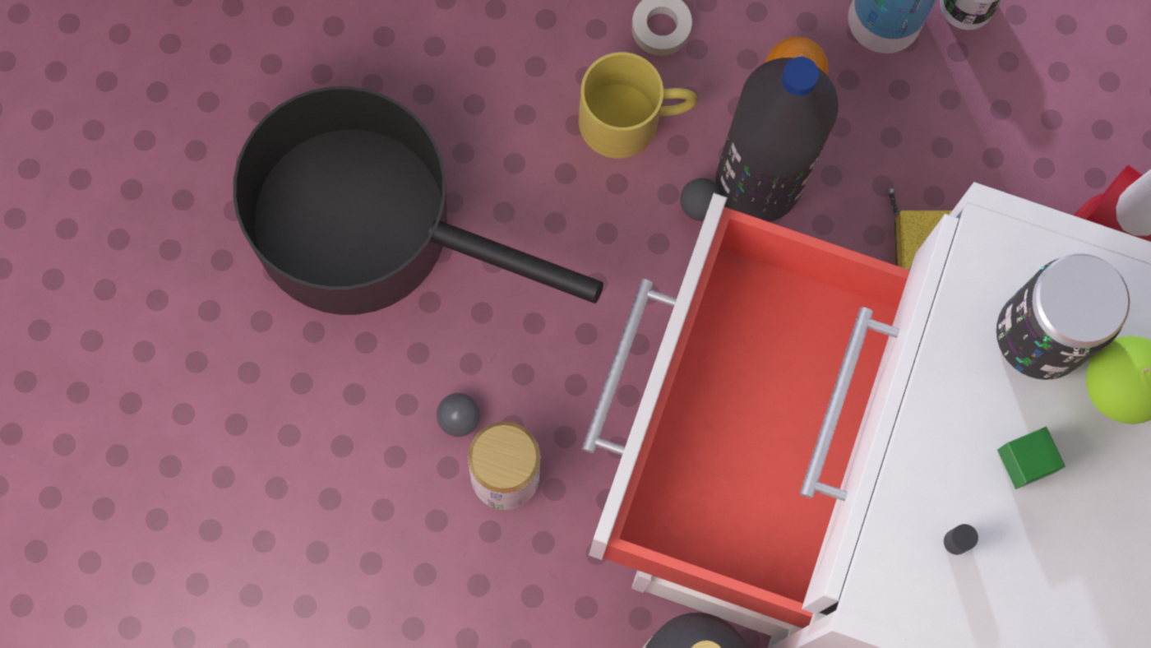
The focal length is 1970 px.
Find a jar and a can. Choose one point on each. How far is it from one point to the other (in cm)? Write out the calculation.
Jar: at (1063, 316), depth ≈ 138.7 cm
Can: at (504, 465), depth ≈ 179.2 cm
Difference across the image ≈ 42.9 cm
Depth difference = 179.2 - 138.7 = 40.5 cm
Total distance = √(difference across the image² + depth difference²) = √(42.9² + 40.5²) = 59.0 cm
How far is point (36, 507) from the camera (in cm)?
189.4
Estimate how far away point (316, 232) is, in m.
1.959
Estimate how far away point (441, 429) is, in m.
1.902
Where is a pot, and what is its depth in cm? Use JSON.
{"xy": [358, 205], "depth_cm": 196.6}
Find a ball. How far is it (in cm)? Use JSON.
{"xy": [458, 414], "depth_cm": 188.2}
